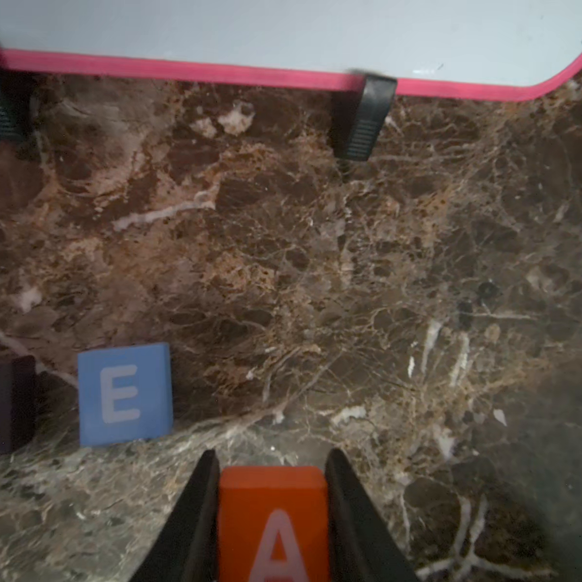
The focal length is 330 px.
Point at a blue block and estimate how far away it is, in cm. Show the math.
Position in the image: (126, 403)
Edge pixels: (79, 397), (171, 391)
Span in the image = sqrt((171 - 79)^2 + (397 - 391)^2) = 92 px
Physical span ≈ 3.1 cm
Depth = focal length * physical span / span in the image = 330 * 3.1 / 92 = 11.1 cm
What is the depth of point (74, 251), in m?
0.13
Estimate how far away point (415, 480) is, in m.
0.14
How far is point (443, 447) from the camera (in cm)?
14.8
